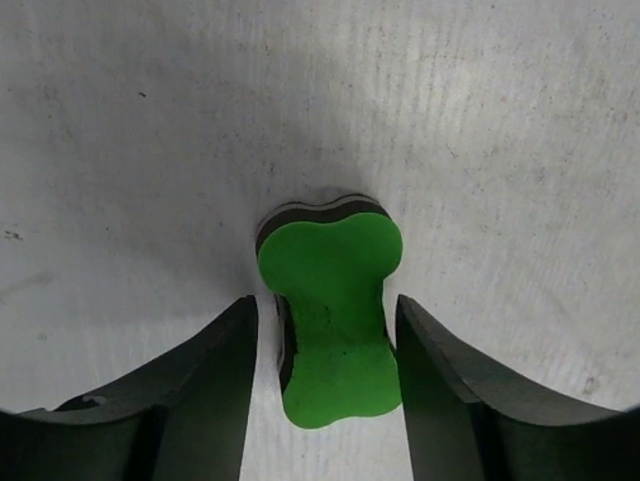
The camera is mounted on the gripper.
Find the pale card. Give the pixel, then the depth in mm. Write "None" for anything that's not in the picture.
None
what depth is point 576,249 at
163 mm
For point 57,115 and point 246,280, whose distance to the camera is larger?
point 246,280
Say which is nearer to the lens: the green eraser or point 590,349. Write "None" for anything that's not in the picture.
the green eraser
